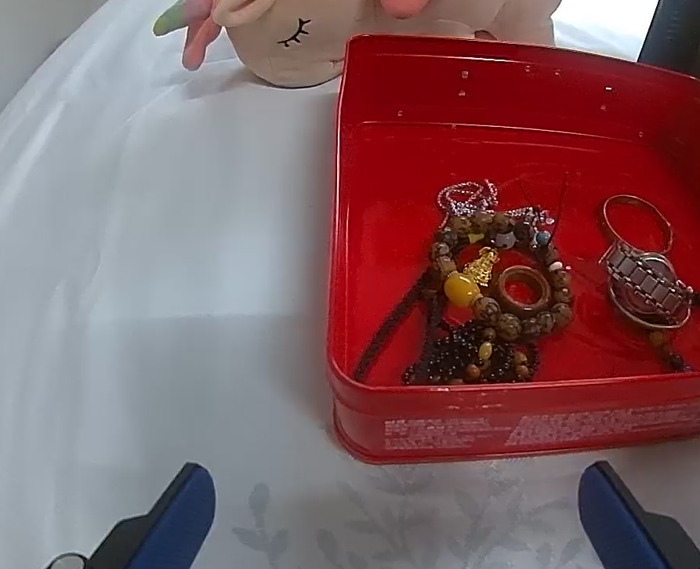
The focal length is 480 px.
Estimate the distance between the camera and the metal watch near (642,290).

It's 20.2 centimetres away.

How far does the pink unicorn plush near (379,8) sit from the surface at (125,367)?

It's about 27.1 centimetres.

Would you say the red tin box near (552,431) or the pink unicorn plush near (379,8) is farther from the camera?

The more distant is the pink unicorn plush.

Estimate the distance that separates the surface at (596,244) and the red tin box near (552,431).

Straight line: 14.0 centimetres.

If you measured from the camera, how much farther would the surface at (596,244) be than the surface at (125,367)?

3.6 centimetres more distance.

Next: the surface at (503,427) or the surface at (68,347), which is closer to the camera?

It looks like the surface at (503,427) is nearer.

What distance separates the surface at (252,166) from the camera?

I'd estimate 29.2 centimetres.

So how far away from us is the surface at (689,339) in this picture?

I'd estimate 20.5 centimetres.

